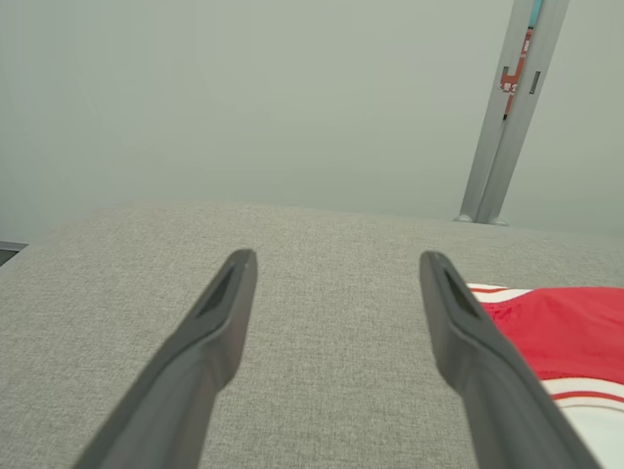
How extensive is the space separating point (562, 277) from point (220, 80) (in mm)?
578

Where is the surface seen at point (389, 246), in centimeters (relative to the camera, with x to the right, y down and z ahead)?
(7.3, 1.1, 37.8)

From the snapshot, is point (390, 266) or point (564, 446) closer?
point (564, 446)

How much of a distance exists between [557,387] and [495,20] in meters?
0.571

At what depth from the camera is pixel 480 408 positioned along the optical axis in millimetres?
71

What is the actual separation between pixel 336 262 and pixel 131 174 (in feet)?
1.892

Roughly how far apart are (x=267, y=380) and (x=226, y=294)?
0.167 meters

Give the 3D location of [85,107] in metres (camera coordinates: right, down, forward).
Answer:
(-0.395, -0.223, 0.727)

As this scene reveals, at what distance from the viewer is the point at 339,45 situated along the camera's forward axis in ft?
2.090

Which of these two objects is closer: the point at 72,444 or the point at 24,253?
the point at 72,444

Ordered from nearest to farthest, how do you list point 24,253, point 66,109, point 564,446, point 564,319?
point 564,446
point 564,319
point 24,253
point 66,109

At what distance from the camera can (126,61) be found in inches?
26.88

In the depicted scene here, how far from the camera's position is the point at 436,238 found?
1.316 feet

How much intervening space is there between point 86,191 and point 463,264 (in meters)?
0.736

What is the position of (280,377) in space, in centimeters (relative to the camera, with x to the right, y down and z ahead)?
(-1.8, 8.4, 24.1)

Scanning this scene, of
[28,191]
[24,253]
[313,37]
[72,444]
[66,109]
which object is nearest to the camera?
[72,444]

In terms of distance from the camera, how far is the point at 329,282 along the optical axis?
1.058ft

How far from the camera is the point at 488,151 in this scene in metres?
0.694

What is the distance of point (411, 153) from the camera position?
70.7 centimetres

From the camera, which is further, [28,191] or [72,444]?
[28,191]

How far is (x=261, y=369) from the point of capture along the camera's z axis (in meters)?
0.246

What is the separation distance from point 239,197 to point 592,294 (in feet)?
2.016

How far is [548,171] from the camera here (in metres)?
0.700
